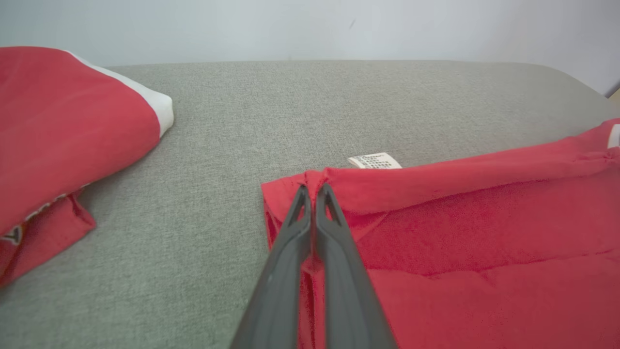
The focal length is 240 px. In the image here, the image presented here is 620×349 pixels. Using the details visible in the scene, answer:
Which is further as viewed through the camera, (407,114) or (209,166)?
(407,114)

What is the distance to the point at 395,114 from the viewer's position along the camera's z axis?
240mm

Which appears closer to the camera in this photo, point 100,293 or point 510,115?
point 100,293

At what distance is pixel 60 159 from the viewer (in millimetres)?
116

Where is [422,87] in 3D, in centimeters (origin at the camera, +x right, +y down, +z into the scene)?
(14.1, -12.4, 29.5)

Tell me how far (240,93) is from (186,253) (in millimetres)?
163

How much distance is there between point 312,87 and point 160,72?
0.167 meters

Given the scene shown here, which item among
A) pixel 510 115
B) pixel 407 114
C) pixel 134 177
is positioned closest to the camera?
pixel 134 177

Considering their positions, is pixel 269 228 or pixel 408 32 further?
pixel 408 32

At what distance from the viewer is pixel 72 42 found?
337 mm

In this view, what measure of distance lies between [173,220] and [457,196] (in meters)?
0.198

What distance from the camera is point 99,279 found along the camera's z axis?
11.5 centimetres

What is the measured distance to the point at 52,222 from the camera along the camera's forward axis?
4.48 inches

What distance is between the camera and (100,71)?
0.166 meters

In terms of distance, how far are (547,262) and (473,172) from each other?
8.1 centimetres

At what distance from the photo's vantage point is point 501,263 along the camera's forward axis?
15.4 cm

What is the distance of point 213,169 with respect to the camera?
164mm

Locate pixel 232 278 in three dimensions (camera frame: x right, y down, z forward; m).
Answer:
(-0.043, 0.051, 0.125)

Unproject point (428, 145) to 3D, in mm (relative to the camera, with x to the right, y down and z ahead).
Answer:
(107, -36, 214)

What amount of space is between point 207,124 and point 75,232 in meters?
0.113

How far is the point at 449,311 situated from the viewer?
127 mm

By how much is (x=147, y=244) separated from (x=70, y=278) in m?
0.039

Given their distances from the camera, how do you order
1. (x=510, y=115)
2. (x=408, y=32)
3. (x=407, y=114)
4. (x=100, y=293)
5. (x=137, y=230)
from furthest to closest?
(x=408, y=32) > (x=510, y=115) > (x=407, y=114) > (x=137, y=230) > (x=100, y=293)
